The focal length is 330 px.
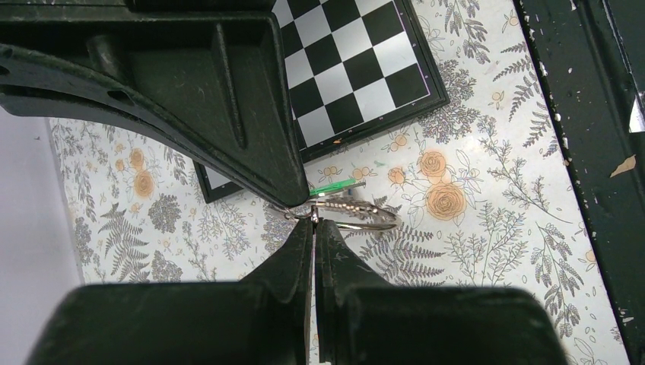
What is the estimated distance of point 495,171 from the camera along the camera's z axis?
0.326 metres

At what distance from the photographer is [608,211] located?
29.4 centimetres

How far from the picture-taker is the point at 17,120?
0.556 meters

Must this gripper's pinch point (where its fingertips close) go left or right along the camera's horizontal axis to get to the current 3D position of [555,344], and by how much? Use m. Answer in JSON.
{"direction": "right", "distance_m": 0.024}

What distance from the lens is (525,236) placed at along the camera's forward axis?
1.045ft

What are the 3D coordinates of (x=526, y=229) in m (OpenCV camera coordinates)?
(0.199, 0.042, 0.318)

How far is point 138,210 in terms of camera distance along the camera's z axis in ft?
1.628

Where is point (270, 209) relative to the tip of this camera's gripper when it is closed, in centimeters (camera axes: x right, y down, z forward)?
(-6.6, 1.1, 26.7)

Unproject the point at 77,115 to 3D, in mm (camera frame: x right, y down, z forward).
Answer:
(-101, -29, 132)

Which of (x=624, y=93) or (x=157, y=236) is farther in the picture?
(x=157, y=236)

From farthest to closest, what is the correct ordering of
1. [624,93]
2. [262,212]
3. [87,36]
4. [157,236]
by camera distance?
[157,236] → [262,212] → [624,93] → [87,36]

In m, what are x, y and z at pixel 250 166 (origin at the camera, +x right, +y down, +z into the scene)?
(-0.030, -0.008, 0.134)

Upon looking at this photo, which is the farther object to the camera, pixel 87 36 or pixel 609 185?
pixel 609 185

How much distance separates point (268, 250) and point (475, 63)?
0.319 m

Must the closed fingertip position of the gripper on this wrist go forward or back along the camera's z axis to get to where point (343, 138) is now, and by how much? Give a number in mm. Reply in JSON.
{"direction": "forward", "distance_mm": 209}

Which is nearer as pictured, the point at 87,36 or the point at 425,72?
the point at 87,36

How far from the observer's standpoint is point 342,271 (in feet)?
0.277

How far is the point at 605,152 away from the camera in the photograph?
0.294m

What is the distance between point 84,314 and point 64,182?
26.53 inches

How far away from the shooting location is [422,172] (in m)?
0.351

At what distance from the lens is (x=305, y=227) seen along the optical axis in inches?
4.97

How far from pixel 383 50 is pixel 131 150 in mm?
399

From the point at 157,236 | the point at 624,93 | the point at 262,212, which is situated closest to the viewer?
the point at 624,93

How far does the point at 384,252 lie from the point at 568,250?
6.91 inches

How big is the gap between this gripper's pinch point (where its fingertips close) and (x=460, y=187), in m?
0.238

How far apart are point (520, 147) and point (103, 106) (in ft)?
1.110

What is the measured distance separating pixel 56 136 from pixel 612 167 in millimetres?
773
